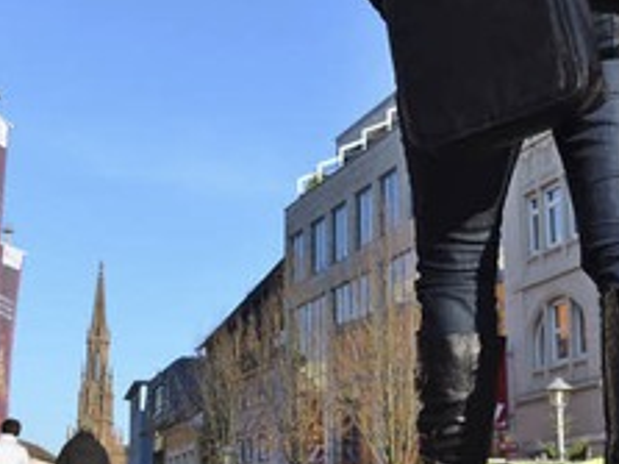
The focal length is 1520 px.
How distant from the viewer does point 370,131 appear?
201 ft

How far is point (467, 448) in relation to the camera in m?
3.90

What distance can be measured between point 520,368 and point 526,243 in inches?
146

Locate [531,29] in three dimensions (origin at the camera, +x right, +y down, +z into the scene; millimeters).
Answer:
(495, -453, 3410)

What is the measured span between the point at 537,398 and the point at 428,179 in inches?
1609

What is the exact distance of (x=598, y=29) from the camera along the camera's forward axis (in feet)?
11.7

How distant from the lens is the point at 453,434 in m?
3.89

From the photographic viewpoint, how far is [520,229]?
46.0 metres

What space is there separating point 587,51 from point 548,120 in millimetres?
176

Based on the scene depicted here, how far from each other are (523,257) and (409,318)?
4.97m

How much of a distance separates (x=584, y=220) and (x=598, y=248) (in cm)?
9

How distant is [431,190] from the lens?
3992 mm

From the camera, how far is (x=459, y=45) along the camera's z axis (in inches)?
141

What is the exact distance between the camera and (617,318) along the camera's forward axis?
138 inches

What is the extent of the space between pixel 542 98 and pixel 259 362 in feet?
200

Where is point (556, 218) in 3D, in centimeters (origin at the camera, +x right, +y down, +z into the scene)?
(708, -43, 4437)

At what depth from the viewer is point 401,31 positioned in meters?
3.76

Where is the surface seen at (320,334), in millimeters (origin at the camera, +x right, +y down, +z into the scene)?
(415, 4034, 60932)
